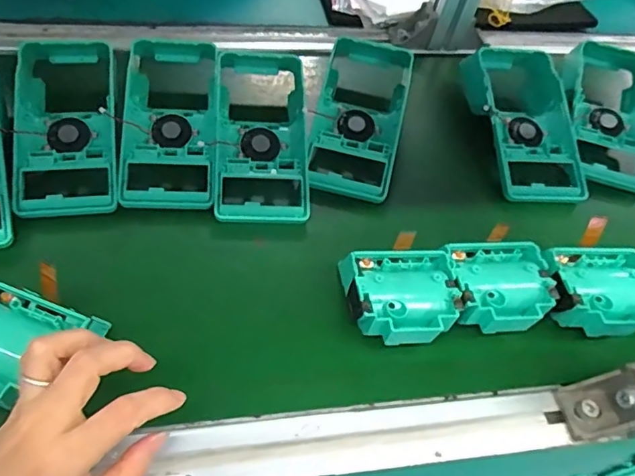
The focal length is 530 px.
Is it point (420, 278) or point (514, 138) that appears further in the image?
point (514, 138)

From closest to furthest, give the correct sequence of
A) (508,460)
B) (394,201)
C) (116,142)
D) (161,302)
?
(508,460)
(161,302)
(116,142)
(394,201)

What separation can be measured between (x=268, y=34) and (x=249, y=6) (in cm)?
24.6

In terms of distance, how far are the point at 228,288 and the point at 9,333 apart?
152mm

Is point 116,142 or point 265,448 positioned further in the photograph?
point 116,142

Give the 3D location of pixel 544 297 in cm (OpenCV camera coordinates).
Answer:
(16.3, 4.3, 39.5)

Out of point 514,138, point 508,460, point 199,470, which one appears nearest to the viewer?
point 199,470

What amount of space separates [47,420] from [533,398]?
31.3 centimetres

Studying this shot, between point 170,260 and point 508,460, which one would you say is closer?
point 508,460

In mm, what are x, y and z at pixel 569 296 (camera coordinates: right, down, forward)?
(180, 42, 395)

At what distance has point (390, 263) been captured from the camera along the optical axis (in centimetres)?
38.9

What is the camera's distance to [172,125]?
468 millimetres

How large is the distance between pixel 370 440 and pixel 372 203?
0.209 meters

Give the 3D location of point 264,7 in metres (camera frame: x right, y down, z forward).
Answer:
(-0.086, -0.369, 0.840)

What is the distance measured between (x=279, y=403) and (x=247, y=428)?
0.031 m

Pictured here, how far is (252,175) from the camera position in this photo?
1.503ft

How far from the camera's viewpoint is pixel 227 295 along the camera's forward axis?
0.401 m

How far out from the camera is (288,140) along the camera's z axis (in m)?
0.484

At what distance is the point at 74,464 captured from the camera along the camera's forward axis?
238 mm

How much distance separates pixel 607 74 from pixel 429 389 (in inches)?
18.53

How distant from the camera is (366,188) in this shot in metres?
0.471

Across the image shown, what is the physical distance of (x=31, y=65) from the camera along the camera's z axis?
0.473 m

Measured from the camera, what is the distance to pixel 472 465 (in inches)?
13.58
